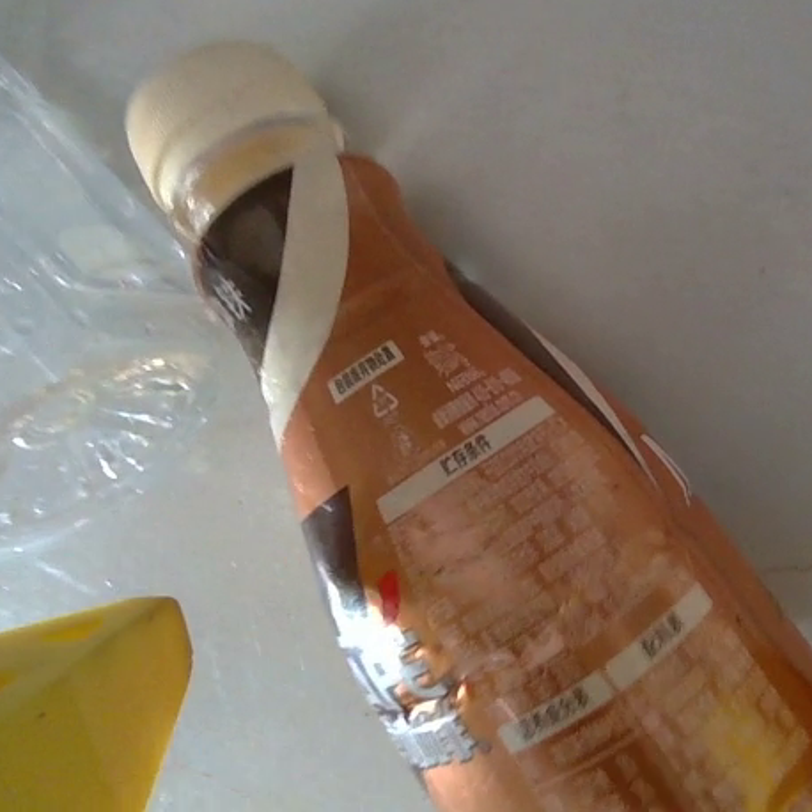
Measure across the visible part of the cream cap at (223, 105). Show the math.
True span ≈ 3.1 cm
Edge pixels: (133, 157), (293, 66)
Span in pixels = √((293 − 133)² + (157 − 66)²) = 184 px
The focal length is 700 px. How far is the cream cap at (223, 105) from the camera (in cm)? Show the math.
Distance = focal length × true span / span in pixels = 700 × 3.1 / 184 = 11.8 cm
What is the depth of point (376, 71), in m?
0.130
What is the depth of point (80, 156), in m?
0.147
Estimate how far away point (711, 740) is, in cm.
7.4
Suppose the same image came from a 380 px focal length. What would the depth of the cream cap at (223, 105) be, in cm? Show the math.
Distance = focal length × true span / span in pixels = 380 × 3.1 / 184 = 6.4 cm
